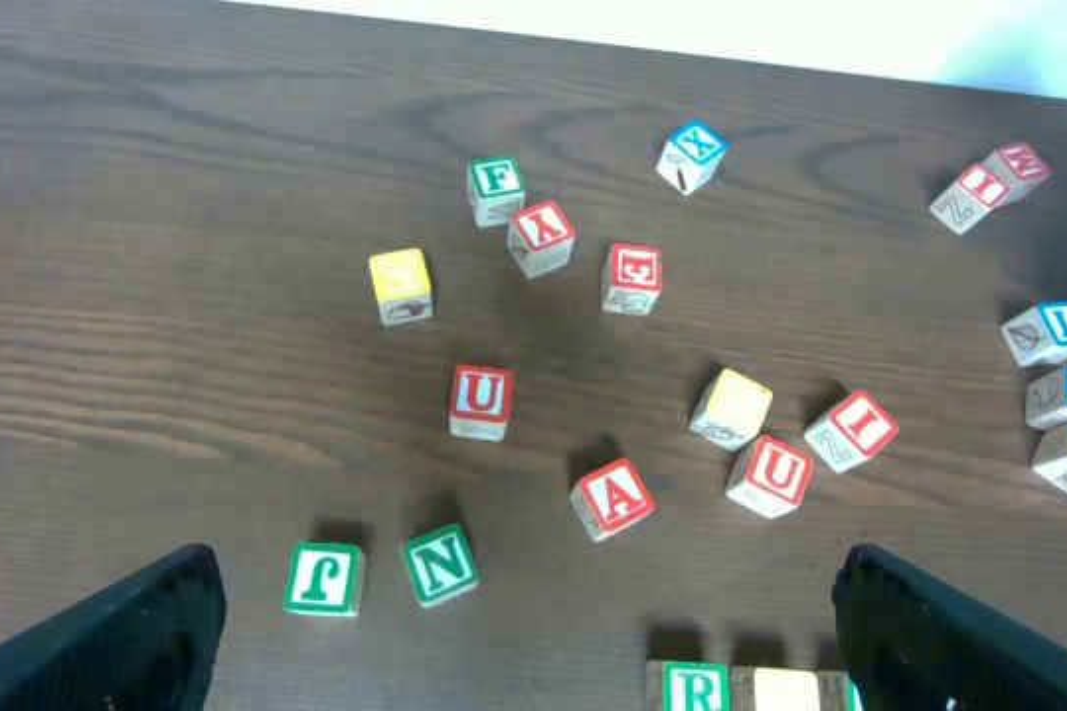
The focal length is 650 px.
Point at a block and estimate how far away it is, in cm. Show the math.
Location: (613, 504)
Edges: (579, 517), (641, 482)
Apparent span = sqrt((641 - 579)^2 + (517 - 482)^2) = 71 px
True span ≈ 3.7 cm
Depth = focal length * true span / apparent span = 650 * 3.7 / 71 = 33.9 cm
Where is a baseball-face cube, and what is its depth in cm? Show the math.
Location: (540, 237)
Edges: (510, 252), (572, 225)
Apparent span = sqrt((572 - 510)^2 + (252 - 225)^2) = 68 px
True span ≈ 4.1 cm
Depth = focal length * true span / apparent span = 650 * 4.1 / 68 = 39.2 cm
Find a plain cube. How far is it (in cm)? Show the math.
Location: (728, 417)
Edges: (716, 443), (748, 379)
Apparent span = sqrt((748 - 716)^2 + (443 - 379)^2) = 72 px
True span ≈ 3.9 cm
Depth = focal length * true span / apparent span = 650 * 3.9 / 72 = 35.2 cm
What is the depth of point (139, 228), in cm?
39.2
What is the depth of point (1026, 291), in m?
0.437
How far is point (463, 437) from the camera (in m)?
0.355
